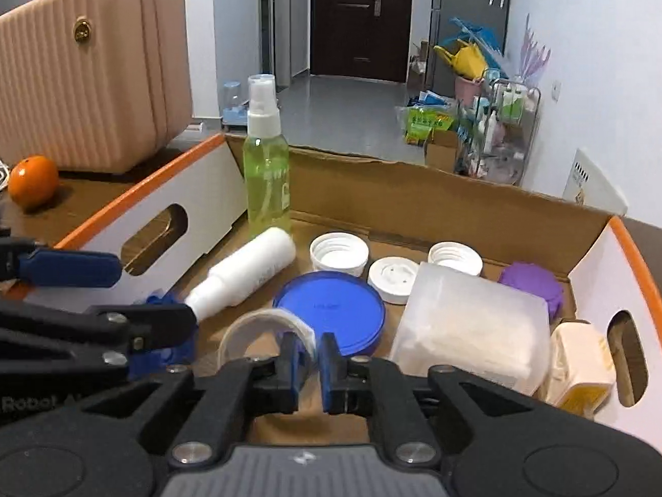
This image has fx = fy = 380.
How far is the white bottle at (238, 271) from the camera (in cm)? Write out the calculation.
True size ≈ 2.8 cm
Opposite edges: (228, 256), (253, 292)
Size in the image = sqrt((253 - 228)^2 + (292 - 256)^2) = 44 px
Depth = focal length * true size / size in the image = 380 * 2.8 / 44 = 24.2 cm
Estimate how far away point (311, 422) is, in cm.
17.6
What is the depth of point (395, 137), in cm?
265.9
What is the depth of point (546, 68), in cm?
137.5
